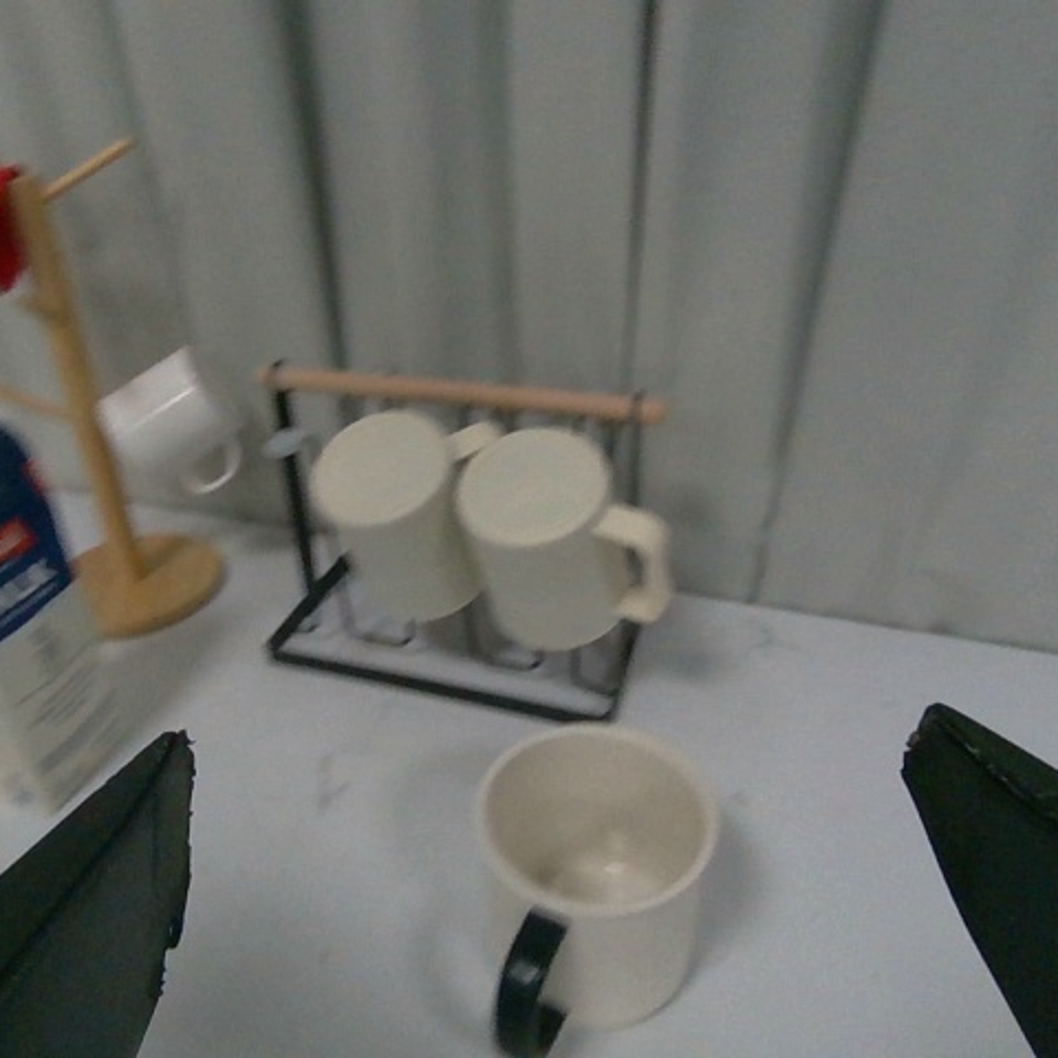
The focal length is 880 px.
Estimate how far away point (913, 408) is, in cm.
46.9
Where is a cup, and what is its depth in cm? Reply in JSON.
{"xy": [598, 821], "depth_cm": 41.0}
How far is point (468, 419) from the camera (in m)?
0.502
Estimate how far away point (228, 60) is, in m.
0.489
